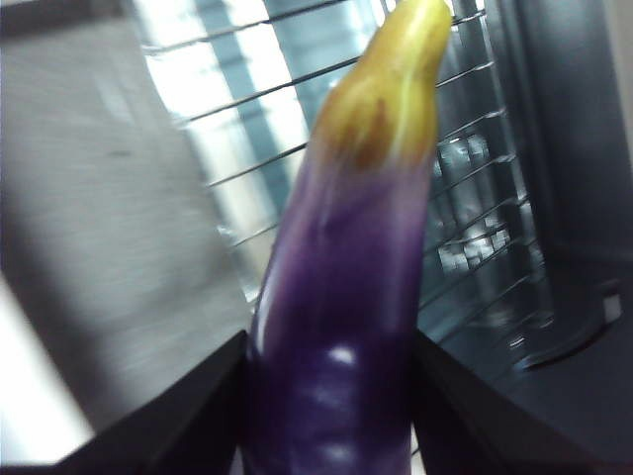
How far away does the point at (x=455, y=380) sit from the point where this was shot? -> Around 3.5 inches.
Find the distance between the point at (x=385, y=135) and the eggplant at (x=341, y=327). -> Around 1.5 inches.
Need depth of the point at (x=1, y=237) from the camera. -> Around 7.4 inches.
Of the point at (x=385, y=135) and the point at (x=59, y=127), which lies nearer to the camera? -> The point at (x=385, y=135).
